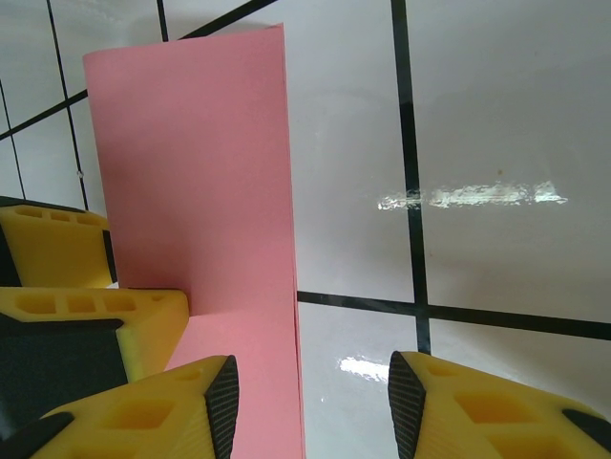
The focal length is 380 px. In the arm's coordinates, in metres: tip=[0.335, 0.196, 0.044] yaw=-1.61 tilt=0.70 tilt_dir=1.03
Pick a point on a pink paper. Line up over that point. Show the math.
Pink paper: pixel (189, 112)
Going straight down, the gripper lands at: (375, 328)
Error right in the picture ≈ -0.076 m
Error up in the picture ≈ 0.074 m
Picture right, in the arm's axes = (cos(yaw), sin(yaw)) = (cos(-1.61), sin(-1.61)) = (-0.039, -0.999)
Picture up, in the arm's axes = (-sin(yaw), cos(yaw)) = (0.999, -0.039)
Move = error right · picture right + error up · picture up = -0.076 · (-0.039, -0.999) + 0.074 · (0.999, -0.039) = (0.077, 0.073) m
Goal = tip + move = (0.335, 0.196) + (0.077, 0.073) = (0.412, 0.269) m
Length of the move = √(0.077² + 0.073²) = 0.106 m
Lined up before moving (within 0.02 m)? 0.106 ≥ 0.02, so no
